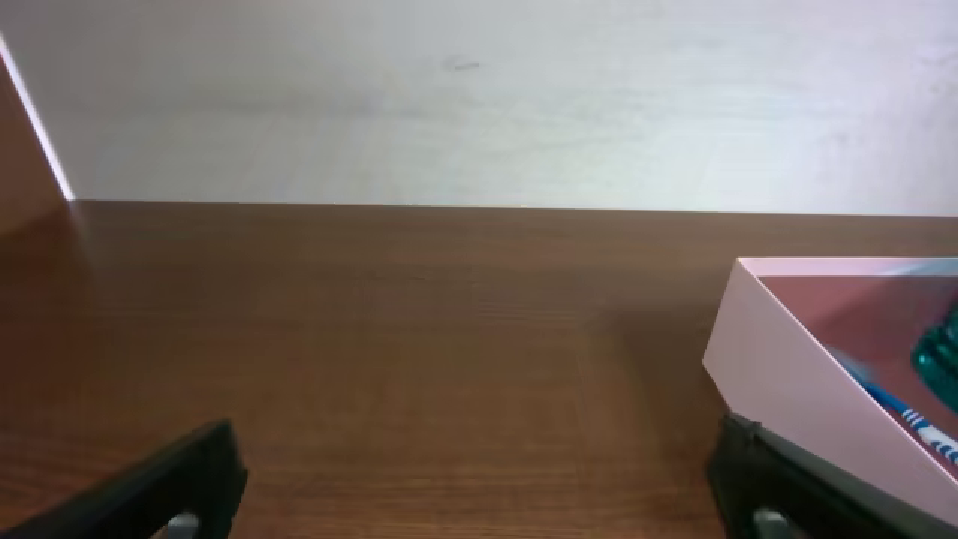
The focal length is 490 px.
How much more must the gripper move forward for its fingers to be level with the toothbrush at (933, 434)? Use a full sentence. Only counting the approach direction, the toothbrush at (933, 434) is forward of the fingertip plane by 0.151 meters.
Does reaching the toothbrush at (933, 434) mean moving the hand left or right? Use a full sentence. Compared with the jaws, the toothbrush at (933, 434) is off to the right.
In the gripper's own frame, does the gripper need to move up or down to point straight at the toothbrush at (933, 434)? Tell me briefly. You'd move down.
